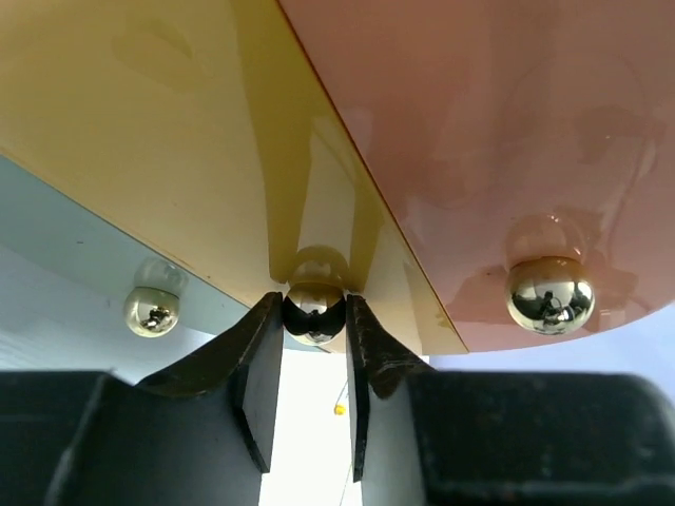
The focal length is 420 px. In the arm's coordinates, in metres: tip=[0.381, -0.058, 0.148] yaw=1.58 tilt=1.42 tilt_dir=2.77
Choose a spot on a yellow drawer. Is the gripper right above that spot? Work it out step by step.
Yellow drawer: at (159, 117)
Where the gripper would land: (314, 303)
Error right in the picture ≈ -0.080 m
Error up in the picture ≈ 0.027 m
Picture right, in the arm's axes = (cos(yaw), sin(yaw)) = (cos(1.58), sin(1.58)) = (-0.009, 1.000)
Picture up, in the arm's axes = (-sin(yaw), cos(yaw)) = (-1.000, -0.009)
Move = error right × picture right + error up × picture up = -0.080 × (-0.009, 1.000) + 0.027 × (-1.000, -0.009) = (-0.026, -0.080) m
New position = tip + move = (0.381, -0.058) + (-0.026, -0.080) = (0.355, -0.138) m
Length of the move = √((-0.026)² + (-0.080)²) = 0.084 m
Lined up (within 0.02 m)? 0.084 ≥ 0.02, so no
